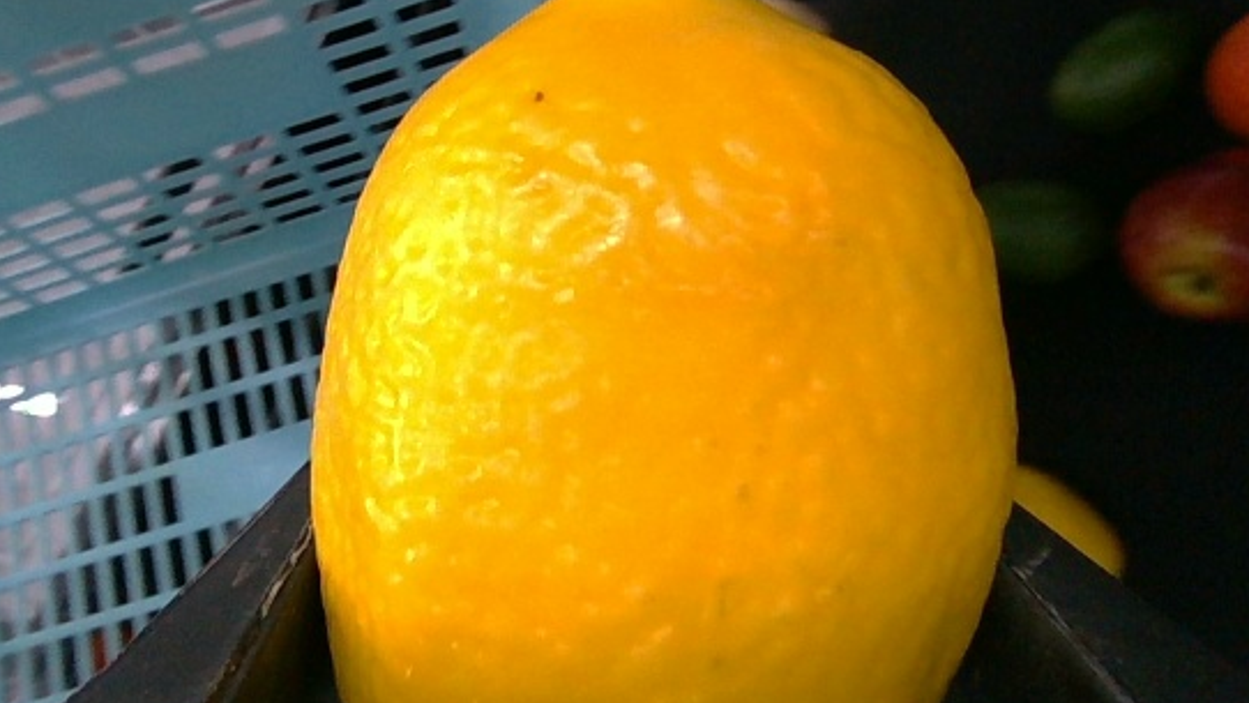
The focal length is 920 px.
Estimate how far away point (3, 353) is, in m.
0.397
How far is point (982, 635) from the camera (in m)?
0.080
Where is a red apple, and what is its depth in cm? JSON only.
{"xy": [1204, 236], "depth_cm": 40.6}
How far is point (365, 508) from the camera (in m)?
0.068
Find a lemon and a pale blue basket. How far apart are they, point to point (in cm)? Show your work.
Lemon: pixel (667, 420), depth ≈ 6.2 cm
Pale blue basket: pixel (102, 127), depth ≈ 31.1 cm
Offset across the image ≈ 17.1 cm
Depth offset = 31.1 - 6.2 = 24.9 cm
Distance = √(offset across the image² + depth offset²) = √(17.1² + 24.9²) = 30.2 cm
